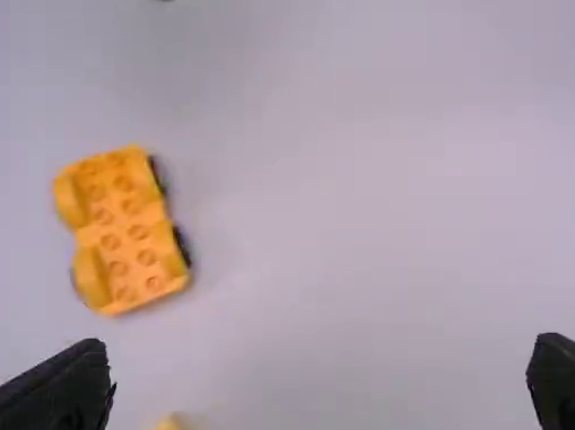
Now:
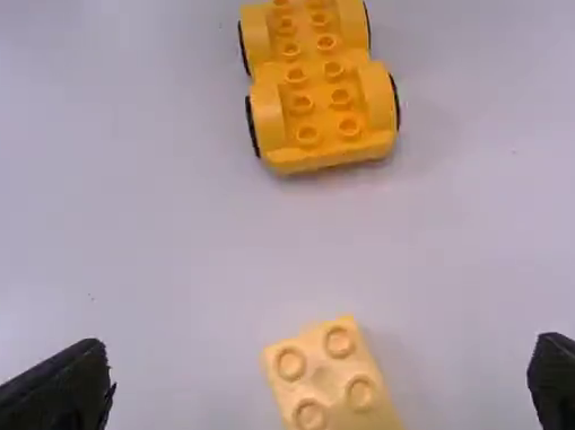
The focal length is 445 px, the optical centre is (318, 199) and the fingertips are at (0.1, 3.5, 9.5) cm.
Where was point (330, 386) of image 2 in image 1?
out of view
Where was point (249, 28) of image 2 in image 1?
[61, 198]
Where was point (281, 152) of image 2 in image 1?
[105, 308]
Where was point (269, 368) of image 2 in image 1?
out of view
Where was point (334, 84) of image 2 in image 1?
[139, 242]
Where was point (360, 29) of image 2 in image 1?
[150, 189]
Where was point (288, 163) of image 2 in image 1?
[112, 311]
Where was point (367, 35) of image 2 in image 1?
[158, 191]
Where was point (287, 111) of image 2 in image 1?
[104, 274]
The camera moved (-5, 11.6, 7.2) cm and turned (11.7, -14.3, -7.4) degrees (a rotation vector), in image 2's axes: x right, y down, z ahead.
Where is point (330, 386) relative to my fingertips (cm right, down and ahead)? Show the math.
Same point in image 1: out of view, so can't triangulate
Depth by eye ≈ 13.0 cm
Right of the camera = (x - centre x) * depth / focal length = (330 - 318) * 13.0 / 445 = 0.4 cm
Down from the camera = (y - centre y) * depth / focal length = (386 - 199) * 13.0 / 445 = 5.5 cm
Offset = (right, down, depth) - fingertips = (0.4, 5.5, 13.0) - (0.1, 3.5, 9.5) = (0.3, 2.0, 3.5) cm
If I closed now, would that point be between the fingertips? no
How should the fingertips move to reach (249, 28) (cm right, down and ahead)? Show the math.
Same point in image 1: (61, 198)
Lens distortion: small
Without the rotation = (61, 198) rotated by (-11.7, 14.3, 7.4) degrees = (187, 262)
Disparity in y = 262 - 28 = 234 px
Pixels from centre = 262 - 199 = 63 px
Depth = (focal length * move down - pixels from centre * move ahead) / disparity = (445 * 11.6 - 63 * 7.2) / 234 = (5162 - 453.6) / 234 = 4708.4 / 234 = 20.1 cm
Right of the camera = (x - centre x) * depth / focal length = (249 - 318) * 20.1 / 445 = -3.1 cm
Down from the camera = (y - centre y) * depth / focal length = (28 - 199) * 20.1 / 445 = -7.7 cm
Offset = (right, down, depth) - fingertips = (-3.1, -7.7, 20.1) - (0.1, 3.5, 9.5) = (-3.2, -11.2, 10.6) cm
If I closed now, would that point be between the fingertips? no
